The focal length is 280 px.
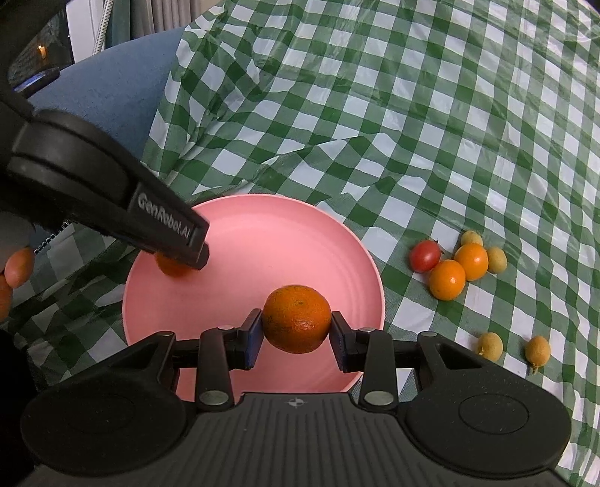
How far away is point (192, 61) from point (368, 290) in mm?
328

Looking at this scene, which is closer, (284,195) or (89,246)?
(89,246)

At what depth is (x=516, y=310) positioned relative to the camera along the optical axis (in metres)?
0.22

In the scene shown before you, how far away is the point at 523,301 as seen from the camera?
0.23 metres

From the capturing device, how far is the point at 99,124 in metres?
0.21

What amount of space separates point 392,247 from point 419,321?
8.4cm

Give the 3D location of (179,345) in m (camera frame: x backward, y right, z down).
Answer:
(-0.089, -0.042, 0.034)

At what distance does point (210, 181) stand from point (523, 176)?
1.414 feet

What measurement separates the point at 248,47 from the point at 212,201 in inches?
10.89

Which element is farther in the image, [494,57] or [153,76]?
[494,57]

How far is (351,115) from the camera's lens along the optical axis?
0.38 m

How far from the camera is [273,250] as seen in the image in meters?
0.25

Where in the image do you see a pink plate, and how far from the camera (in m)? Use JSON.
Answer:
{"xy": [262, 239], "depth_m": 0.251}

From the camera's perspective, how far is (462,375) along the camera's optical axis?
0.06 meters

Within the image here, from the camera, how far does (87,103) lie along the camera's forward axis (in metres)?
0.19

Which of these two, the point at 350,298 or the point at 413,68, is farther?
the point at 413,68

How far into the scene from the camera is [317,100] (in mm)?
380

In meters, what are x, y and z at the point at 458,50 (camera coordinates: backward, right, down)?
(-0.302, 0.253, -0.316)

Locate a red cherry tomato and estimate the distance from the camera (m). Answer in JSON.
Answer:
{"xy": [424, 256], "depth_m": 0.246}
